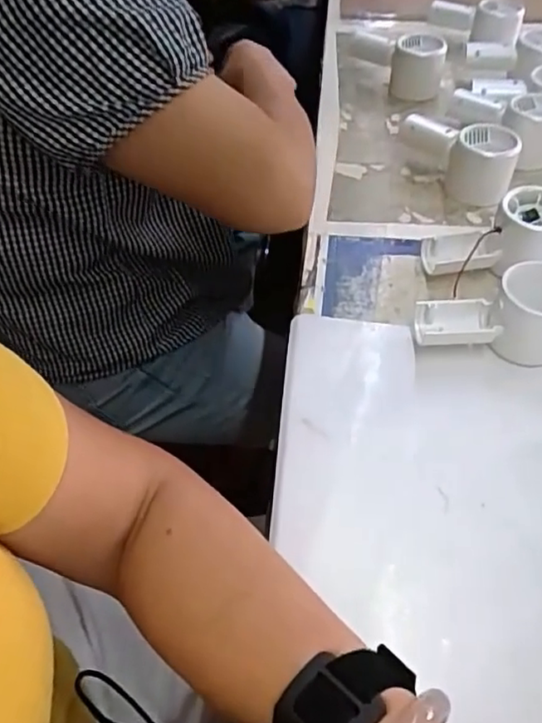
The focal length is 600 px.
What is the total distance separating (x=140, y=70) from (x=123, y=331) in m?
0.293

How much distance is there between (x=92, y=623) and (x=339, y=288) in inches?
13.18

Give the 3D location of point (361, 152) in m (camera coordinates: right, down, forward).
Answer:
(0.096, -0.221, 0.645)

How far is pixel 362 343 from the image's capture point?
0.465 meters

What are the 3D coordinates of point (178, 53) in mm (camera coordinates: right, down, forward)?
(-63, -211, 415)

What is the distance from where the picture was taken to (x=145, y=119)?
42.8cm

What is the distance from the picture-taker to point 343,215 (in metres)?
0.570

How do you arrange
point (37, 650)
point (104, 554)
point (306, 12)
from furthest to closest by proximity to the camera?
point (306, 12)
point (104, 554)
point (37, 650)

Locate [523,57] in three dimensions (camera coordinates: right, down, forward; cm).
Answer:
(27.9, -33.5, 68.0)

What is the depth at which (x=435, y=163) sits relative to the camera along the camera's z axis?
0.600 m

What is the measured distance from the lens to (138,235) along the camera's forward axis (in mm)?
589

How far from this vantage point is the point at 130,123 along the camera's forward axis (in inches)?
16.84

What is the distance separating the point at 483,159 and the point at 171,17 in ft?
1.001

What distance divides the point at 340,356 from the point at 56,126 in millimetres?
264

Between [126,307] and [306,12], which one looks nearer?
[126,307]

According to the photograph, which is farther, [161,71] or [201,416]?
[201,416]

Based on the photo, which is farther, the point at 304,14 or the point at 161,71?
the point at 304,14

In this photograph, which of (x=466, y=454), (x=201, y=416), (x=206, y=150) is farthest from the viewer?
(x=201, y=416)

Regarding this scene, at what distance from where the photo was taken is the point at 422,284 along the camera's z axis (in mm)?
510

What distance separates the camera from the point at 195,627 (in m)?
0.288

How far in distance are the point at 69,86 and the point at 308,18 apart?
0.805 metres

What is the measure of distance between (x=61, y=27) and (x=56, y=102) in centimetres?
4.6

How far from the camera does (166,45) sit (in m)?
0.409
